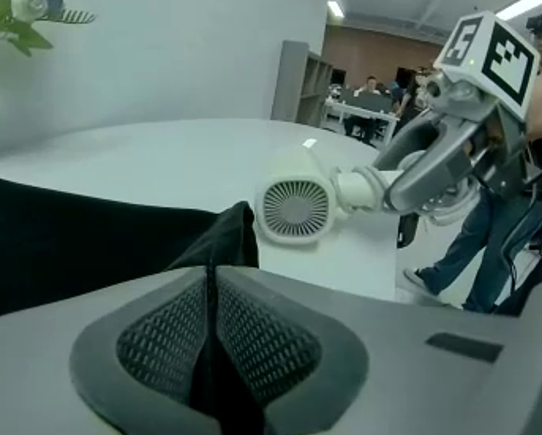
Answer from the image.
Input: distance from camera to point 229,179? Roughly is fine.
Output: Around 13 inches.
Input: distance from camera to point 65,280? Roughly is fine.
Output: Around 5 inches.
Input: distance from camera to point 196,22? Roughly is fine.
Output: Around 19 inches.
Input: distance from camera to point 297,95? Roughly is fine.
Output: Around 46 inches.
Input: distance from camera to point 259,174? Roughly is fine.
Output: Around 14 inches.
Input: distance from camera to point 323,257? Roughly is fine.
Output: Around 10 inches.
